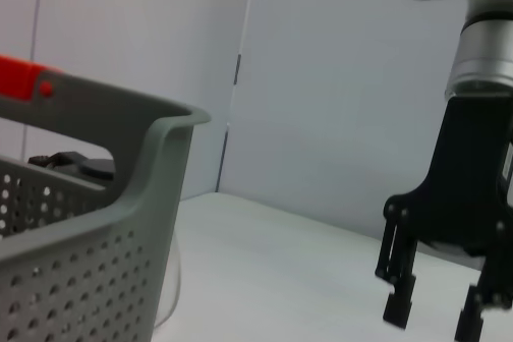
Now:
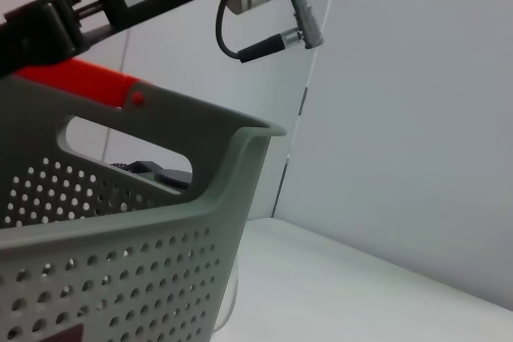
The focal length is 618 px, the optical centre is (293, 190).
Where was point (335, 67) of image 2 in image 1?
[267, 32]
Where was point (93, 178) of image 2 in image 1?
[7, 179]
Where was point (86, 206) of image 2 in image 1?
[3, 208]
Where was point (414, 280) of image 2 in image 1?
[363, 243]
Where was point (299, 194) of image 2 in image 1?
[242, 166]
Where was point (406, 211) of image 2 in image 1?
[350, 174]
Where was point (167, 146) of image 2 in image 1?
[84, 138]
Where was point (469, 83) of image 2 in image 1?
[403, 40]
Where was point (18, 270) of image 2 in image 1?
out of view
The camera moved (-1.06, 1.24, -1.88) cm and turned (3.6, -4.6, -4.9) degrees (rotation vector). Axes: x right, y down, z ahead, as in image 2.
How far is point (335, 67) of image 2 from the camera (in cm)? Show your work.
In image 1: (267, 32)
Lens distortion: small
Without the rotation = (267, 32) rotated by (-3.6, 4.6, 4.9) degrees = (328, 73)
Shift in x = 328 - 335 = -7 px, too small to triangulate
Estimated depth: about 91.4 cm
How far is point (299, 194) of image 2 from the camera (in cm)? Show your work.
In image 1: (242, 166)
Lens distortion: small
Without the rotation = (242, 166) rotated by (-3.6, 4.6, 4.9) degrees = (292, 203)
Shift in y = 203 - 194 = 9 px, too small to triangulate
Estimated depth: about 95.4 cm
